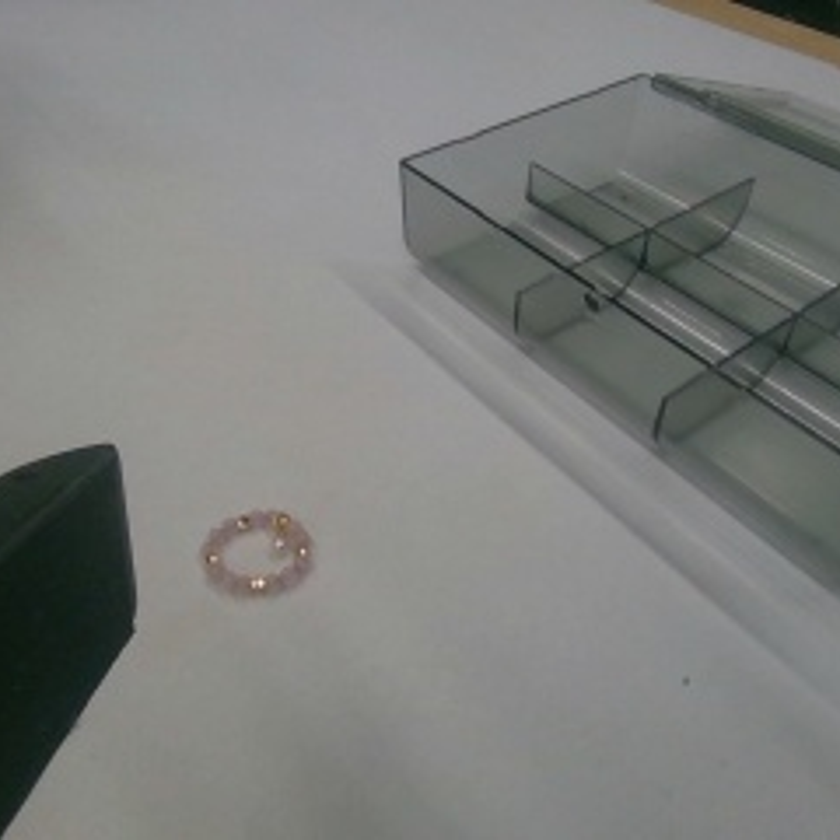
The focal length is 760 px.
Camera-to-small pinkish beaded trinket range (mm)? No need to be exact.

About 206mm from the camera.

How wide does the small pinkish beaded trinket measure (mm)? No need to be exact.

Just about 28mm.

